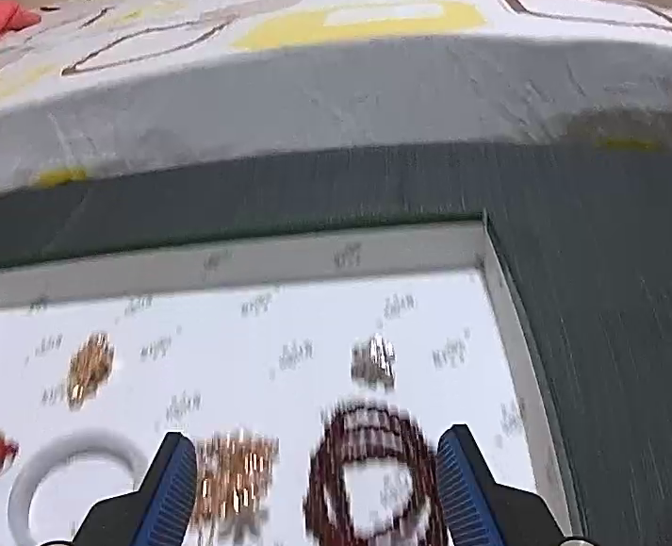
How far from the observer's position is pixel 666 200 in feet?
1.207

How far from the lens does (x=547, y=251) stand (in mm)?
329

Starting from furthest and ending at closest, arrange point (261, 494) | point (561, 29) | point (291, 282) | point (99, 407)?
point (561, 29)
point (291, 282)
point (99, 407)
point (261, 494)

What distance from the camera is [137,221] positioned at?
44.8 centimetres

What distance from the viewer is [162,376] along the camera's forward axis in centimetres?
27.2

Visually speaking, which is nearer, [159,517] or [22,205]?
[159,517]

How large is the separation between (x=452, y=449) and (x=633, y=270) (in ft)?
0.810

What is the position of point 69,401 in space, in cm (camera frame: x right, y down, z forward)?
(-13.4, 6.4, 26.4)

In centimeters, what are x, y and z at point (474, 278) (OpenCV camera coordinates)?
(7.4, 0.3, 30.3)

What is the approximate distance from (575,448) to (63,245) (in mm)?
400

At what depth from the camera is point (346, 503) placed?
198 millimetres

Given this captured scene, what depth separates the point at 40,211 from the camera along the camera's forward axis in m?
0.503

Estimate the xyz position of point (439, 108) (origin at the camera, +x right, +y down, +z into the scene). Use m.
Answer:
(0.092, -0.146, 0.493)

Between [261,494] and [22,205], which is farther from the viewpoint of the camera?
[22,205]

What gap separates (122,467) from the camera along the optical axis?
0.748 feet

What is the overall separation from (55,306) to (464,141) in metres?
0.357

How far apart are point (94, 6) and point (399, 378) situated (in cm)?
154.3

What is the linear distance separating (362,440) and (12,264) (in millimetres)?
251

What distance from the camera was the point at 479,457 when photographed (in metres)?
0.104

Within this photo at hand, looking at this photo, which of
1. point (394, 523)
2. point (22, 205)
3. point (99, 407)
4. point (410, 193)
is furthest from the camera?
point (22, 205)

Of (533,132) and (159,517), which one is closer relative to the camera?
(159,517)

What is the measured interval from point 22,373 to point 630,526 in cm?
30.6

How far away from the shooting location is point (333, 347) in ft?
0.905
